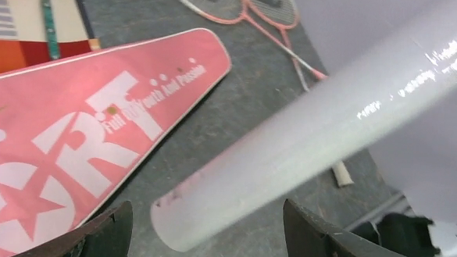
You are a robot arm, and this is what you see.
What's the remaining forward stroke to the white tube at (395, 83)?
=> 10.7 cm from the fingertips.
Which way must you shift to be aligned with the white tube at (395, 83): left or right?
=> My answer: right.
